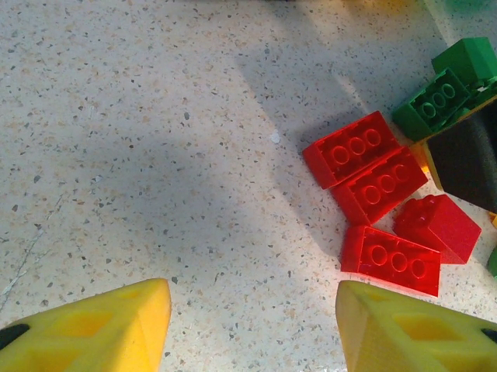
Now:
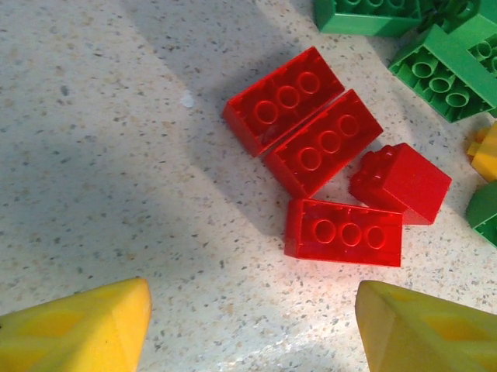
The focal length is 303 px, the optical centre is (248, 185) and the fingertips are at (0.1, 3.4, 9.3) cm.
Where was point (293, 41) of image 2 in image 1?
[357, 104]
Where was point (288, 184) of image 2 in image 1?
[352, 213]
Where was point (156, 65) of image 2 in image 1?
[255, 107]
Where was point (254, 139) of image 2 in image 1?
[330, 174]
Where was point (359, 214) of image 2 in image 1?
[405, 246]
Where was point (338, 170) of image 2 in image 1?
[391, 207]
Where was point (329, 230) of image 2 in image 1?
[382, 255]
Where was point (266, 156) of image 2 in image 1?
[334, 189]
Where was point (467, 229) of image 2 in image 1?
[488, 278]
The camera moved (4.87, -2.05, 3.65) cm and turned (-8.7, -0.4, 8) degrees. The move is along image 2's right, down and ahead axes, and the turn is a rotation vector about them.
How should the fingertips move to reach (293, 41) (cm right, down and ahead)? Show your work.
In image 1: (357, 104)
Lens distortion: small
Corrected for the turn = (357, 104) rotated by (8.7, 0.4, -8) degrees = (349, 36)
Parallax in x = 349 - 293 = 56 px
Pixels from centre = 349 - 248 = 101 px
Depth = (focal length × move right - pixels from centre × move ahead) / parallax = (303 × 4.87 - 101 × 3.65) / 56 = (1475.61 - 368.65) / 56 = 1106.96 / 56 = 19.8 cm
Right of the camera = (x - centre x) × depth / focal length = (293 - 248) × 19.8 / 303 = 2.9 cm
Down from the camera = (y - centre y) × depth / focal length = (41 - 185) × 19.8 / 303 = -9.4 cm
From the fingertips = (right, down, depth) - fingertips = (2.9, -9.4, 19.8) - (0.1, 3.4, 9.3) = (2.8, -12.8, 10.5) cm
Between the fingers? no
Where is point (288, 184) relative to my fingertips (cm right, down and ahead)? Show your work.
In image 1: (352, 213)
Lens distortion: small
Corrected for the turn = (352, 213) rotated by (8.7, 0.4, -8) degrees = (354, 152)
Parallax in x = 354 - 288 = 66 px
Pixels from centre = 354 - 248 = 106 px
Depth = (focal length × move right - pixels from centre × move ahead) / parallax = (303 × 4.87 - 106 × 3.65) / 66 = (1475.61 - 386.9) / 66 = 1088.71 / 66 = 16.5 cm
Right of the camera = (x - centre x) × depth / focal length = (288 - 248) × 16.5 / 303 = 2.2 cm
Down from the camera = (y - centre y) × depth / focal length = (184 - 185) × 16.5 / 303 = -0.1 cm
From the fingertips = (right, down, depth) - fingertips = (2.2, -0.1, 16.5) - (0.1, 3.4, 9.3) = (2.1, -3.5, 7.2) cm
Between the fingers? no
